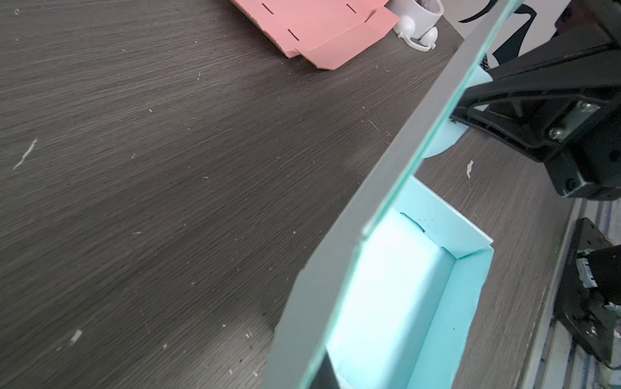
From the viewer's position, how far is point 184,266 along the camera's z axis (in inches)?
7.56

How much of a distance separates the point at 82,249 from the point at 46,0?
8.23 inches

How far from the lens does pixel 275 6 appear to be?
0.35 meters

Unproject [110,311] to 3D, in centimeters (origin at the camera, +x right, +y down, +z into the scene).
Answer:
(-12.0, 6.5, 16.5)

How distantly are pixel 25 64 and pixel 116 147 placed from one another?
0.288 ft

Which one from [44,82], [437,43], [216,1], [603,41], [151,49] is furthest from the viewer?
[437,43]

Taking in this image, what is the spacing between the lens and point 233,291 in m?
0.20

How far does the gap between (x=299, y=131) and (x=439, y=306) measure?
7.81 inches

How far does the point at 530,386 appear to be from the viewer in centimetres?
27.5

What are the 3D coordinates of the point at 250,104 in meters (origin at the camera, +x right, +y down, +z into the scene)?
(-0.059, -0.083, 0.273)

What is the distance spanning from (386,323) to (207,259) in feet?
0.49

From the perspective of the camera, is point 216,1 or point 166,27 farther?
point 216,1

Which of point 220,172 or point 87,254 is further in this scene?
point 220,172

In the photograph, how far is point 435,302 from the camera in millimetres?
256

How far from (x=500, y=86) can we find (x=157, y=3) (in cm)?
31.1

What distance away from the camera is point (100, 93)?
8.44 inches

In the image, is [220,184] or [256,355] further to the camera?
[220,184]

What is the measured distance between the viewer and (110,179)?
193 mm

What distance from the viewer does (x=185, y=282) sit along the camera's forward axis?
0.618ft

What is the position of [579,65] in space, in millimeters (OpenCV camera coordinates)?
(140, -63, 151)

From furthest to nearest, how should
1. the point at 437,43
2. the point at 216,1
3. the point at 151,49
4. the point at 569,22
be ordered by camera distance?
the point at 437,43
the point at 216,1
the point at 151,49
the point at 569,22

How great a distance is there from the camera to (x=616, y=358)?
13.08 inches

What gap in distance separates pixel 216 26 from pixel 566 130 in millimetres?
311
